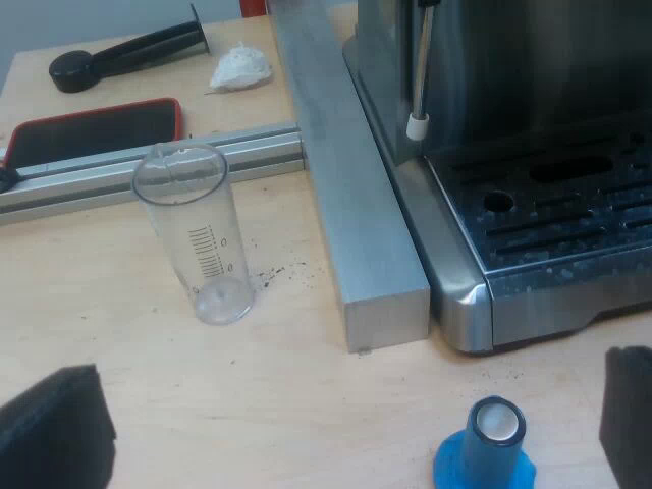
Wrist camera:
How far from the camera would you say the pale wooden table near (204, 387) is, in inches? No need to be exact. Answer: 15 in
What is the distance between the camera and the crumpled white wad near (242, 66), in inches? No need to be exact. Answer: 23 in
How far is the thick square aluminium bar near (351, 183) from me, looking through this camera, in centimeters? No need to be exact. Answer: 42 cm
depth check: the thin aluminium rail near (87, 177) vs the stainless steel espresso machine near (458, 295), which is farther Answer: the thin aluminium rail
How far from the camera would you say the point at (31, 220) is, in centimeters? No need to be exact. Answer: 50 cm
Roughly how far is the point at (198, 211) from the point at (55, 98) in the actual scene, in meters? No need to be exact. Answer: 0.37 m
